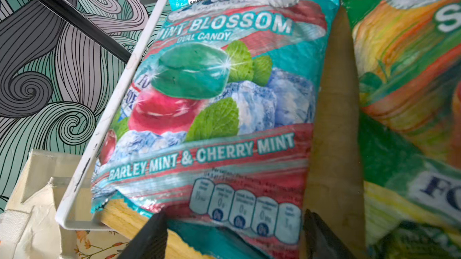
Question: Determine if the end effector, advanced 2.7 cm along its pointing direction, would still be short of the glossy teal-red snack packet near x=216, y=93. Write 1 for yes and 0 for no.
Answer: 1

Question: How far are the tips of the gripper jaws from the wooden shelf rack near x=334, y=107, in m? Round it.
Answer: Approximately 0.07 m.

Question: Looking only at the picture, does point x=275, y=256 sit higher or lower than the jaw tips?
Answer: Point x=275, y=256 is lower in the picture.

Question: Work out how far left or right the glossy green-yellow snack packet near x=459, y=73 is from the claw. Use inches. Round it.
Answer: Something like 3 in to the right.

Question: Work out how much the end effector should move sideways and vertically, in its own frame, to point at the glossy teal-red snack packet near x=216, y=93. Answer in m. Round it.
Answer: Move the gripper 0.01 m to the left and 0.04 m up.

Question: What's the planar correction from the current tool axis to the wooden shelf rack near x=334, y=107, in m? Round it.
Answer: Aligning the claw with the wooden shelf rack near x=334, y=107 in the end effector's frame takes 0.05 m to the right and 0.03 m up.

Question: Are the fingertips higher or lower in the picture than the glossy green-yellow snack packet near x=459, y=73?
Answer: In the picture, the fingertips appear lower than the glossy green-yellow snack packet near x=459, y=73.

